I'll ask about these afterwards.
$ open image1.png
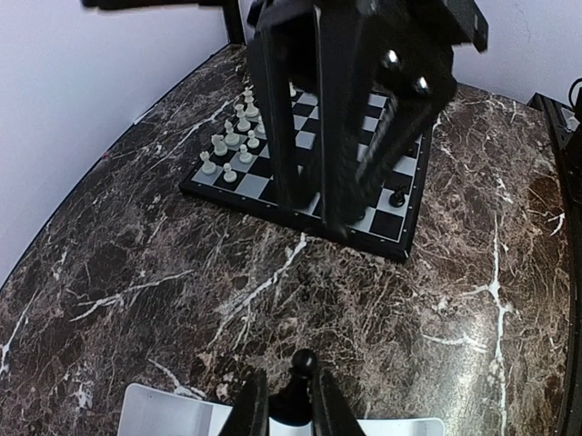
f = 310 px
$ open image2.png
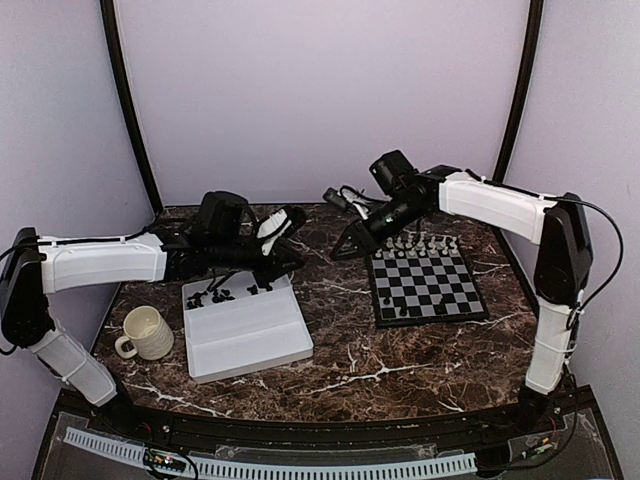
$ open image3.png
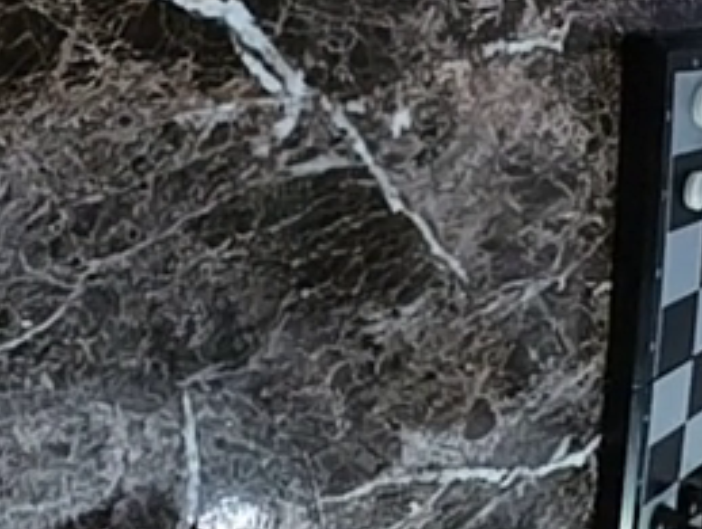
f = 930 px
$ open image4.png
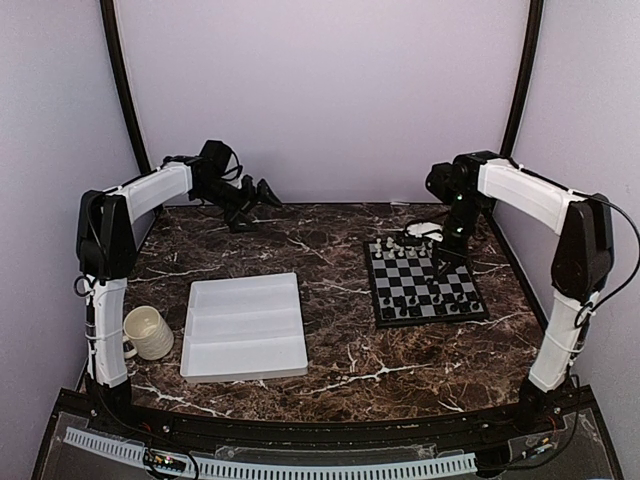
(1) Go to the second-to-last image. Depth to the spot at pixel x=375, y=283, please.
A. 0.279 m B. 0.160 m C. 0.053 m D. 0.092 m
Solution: A. 0.279 m
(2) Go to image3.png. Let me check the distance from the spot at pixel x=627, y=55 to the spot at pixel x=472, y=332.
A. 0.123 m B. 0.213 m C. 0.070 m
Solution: A. 0.123 m
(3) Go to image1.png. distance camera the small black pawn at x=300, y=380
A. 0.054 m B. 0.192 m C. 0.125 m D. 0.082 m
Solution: D. 0.082 m
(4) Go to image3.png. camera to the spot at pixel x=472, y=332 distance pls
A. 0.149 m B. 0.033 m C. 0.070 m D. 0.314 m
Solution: D. 0.314 m
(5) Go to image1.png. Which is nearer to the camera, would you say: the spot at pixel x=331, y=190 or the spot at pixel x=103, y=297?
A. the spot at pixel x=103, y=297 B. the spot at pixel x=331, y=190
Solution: B. the spot at pixel x=331, y=190
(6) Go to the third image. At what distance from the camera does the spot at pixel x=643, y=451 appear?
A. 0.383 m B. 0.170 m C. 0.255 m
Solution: A. 0.383 m
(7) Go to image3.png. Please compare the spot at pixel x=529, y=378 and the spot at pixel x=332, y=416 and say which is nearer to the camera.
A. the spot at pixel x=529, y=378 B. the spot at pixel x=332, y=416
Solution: B. the spot at pixel x=332, y=416
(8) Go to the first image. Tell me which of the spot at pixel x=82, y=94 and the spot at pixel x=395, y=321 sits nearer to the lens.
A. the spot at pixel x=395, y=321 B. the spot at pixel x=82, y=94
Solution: A. the spot at pixel x=395, y=321
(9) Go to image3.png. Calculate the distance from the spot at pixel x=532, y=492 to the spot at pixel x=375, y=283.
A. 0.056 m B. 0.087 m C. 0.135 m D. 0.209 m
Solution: C. 0.135 m
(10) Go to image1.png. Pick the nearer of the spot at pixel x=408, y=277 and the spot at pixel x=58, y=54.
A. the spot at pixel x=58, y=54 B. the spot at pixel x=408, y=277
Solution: B. the spot at pixel x=408, y=277
